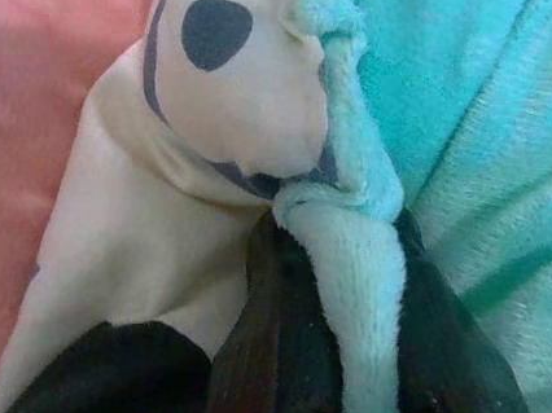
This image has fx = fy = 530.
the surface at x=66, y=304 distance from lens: 4 inches
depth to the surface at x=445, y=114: 3 inches
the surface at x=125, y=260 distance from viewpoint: 4 inches
